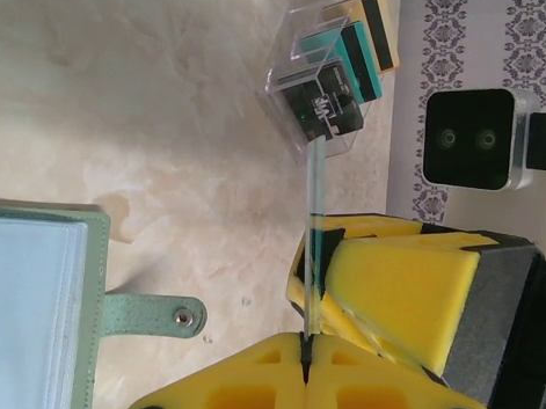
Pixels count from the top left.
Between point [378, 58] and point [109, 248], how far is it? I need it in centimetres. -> approx 29.7 cm
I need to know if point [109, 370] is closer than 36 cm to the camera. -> yes
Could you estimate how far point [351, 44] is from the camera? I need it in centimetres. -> The depth is 37.4 cm.
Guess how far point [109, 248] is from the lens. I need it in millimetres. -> Estimated at 238 mm.
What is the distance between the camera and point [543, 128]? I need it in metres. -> 0.171 m from the camera.
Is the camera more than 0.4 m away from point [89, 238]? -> no
